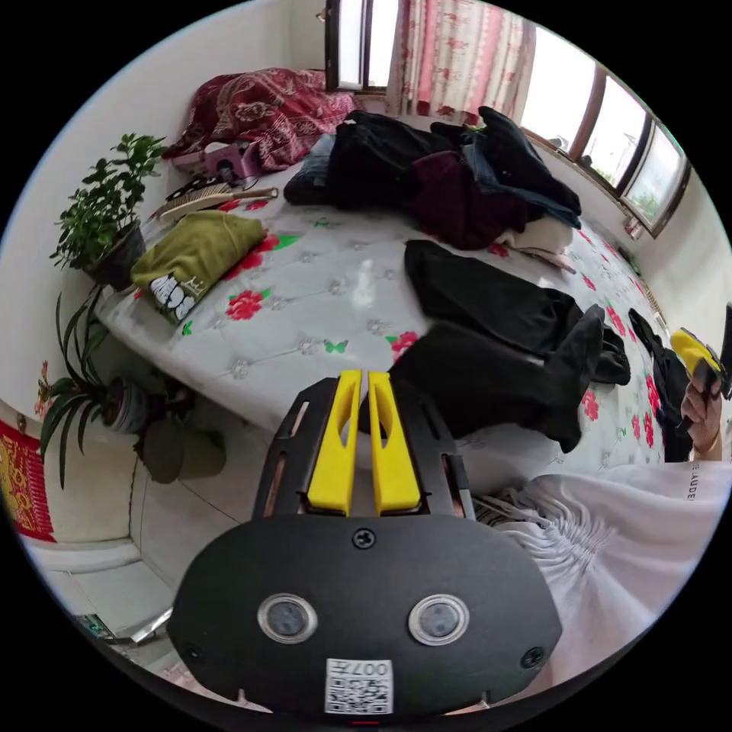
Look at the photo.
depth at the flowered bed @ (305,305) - 43.4 centimetres.
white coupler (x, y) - White coupler not found.
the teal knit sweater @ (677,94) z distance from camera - Can't see any teal knit sweater.
